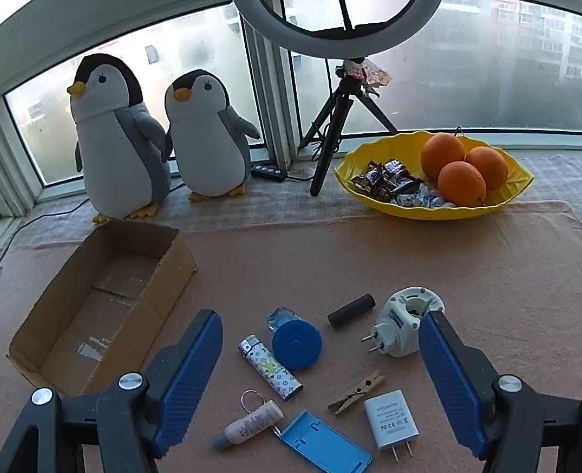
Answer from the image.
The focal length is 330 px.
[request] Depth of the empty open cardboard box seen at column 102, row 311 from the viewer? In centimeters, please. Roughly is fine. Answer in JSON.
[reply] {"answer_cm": 40}
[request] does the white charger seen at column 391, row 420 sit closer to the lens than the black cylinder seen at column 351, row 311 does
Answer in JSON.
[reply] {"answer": true}
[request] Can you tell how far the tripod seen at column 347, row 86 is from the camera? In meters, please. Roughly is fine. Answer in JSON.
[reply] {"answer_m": 0.45}
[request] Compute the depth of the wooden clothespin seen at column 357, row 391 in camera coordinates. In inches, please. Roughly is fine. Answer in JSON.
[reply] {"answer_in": 11}
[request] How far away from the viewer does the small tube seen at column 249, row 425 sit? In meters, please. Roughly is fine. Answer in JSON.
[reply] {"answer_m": 0.26}
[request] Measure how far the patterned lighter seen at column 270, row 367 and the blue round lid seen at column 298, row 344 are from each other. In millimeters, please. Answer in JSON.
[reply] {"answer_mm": 36}
